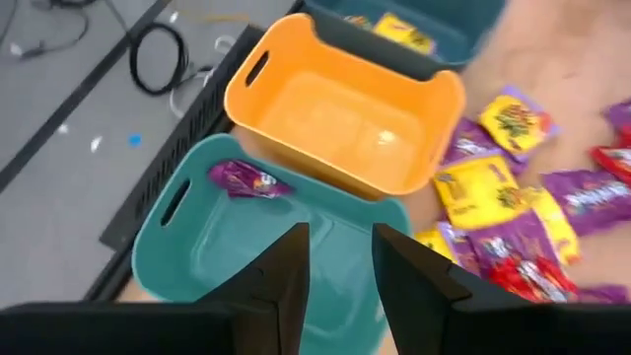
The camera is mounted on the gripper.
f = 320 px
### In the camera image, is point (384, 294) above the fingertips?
No.

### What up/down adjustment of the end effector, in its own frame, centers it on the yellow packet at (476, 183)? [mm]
down: 60

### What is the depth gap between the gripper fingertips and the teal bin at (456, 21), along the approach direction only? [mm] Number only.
354

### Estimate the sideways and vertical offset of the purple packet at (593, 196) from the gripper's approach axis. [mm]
right: 277, down: 73

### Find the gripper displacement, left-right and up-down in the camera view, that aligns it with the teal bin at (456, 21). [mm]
right: 166, up: 109

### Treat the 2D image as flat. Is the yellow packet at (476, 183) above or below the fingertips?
Above.

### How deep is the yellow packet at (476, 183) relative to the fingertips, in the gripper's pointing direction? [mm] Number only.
214

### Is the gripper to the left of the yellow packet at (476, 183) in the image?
Yes.

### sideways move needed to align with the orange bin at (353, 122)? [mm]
right: 30

